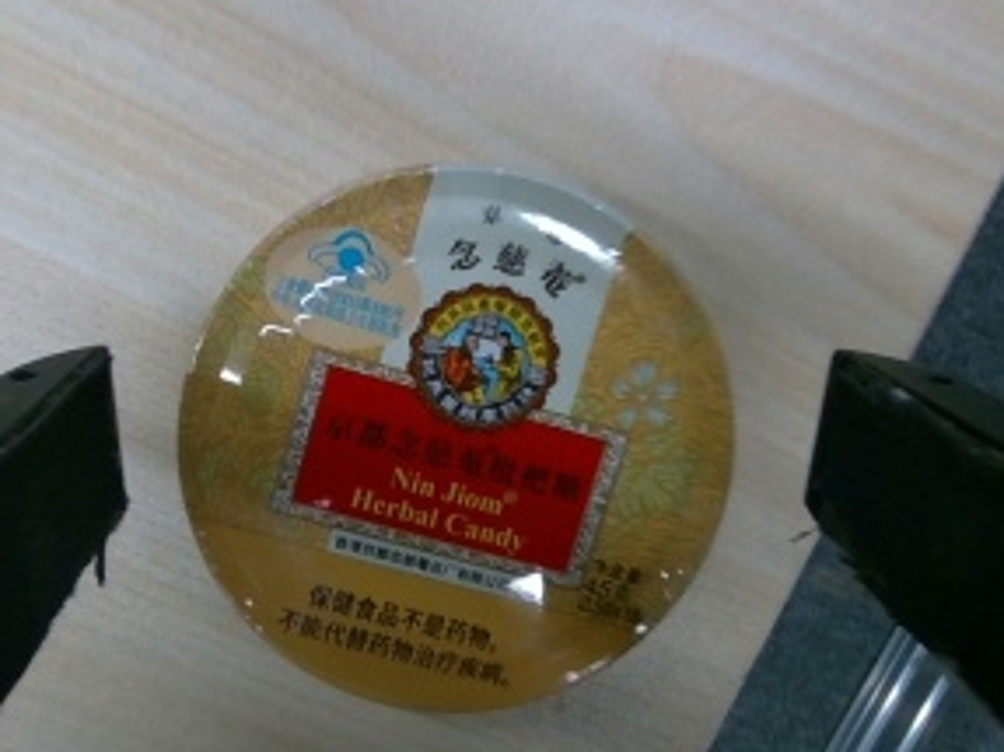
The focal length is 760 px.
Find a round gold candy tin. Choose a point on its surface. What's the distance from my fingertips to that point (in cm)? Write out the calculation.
Where the fingertips would meet: pixel (454, 376), depth ≈ 11.2 cm
Round gold candy tin: pixel (453, 414), depth ≈ 9.4 cm
Ahead = object depth - fingertip depth = 9.4 - 11.2 = -1.8 cm
Right of the fingertips ≈ -0.2 cm
Down from the fingertips ≈ 0.4 cm
Distance = √(ahead² + right² + down²) = √((-1.8)² + (-0.2)² + 0.4²) = 1.9 cm
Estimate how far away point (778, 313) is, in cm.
11.9
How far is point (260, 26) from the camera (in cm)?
11.2
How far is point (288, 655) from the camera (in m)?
0.096
